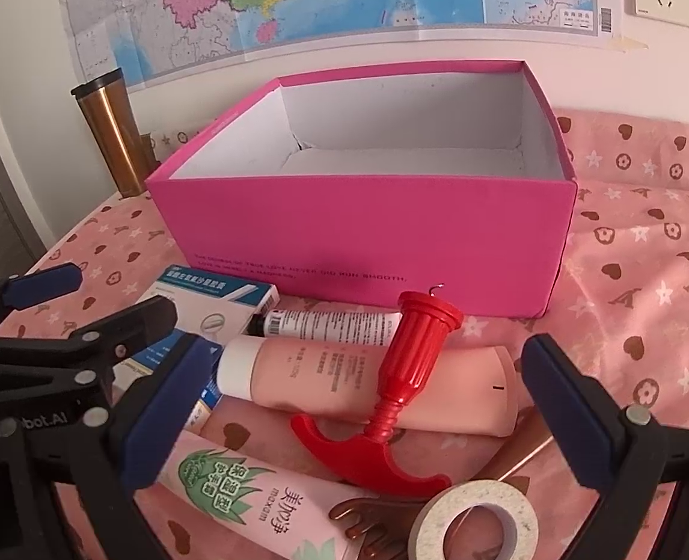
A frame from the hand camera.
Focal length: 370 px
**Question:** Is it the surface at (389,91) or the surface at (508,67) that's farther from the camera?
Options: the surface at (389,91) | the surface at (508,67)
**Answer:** the surface at (389,91)

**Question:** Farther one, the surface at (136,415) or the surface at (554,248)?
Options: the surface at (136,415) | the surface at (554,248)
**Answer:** the surface at (554,248)

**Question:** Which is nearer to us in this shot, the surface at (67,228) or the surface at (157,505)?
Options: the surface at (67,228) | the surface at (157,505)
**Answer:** the surface at (157,505)

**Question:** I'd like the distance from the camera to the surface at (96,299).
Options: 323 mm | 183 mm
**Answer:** 323 mm

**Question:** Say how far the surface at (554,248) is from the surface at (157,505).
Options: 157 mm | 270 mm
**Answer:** 270 mm

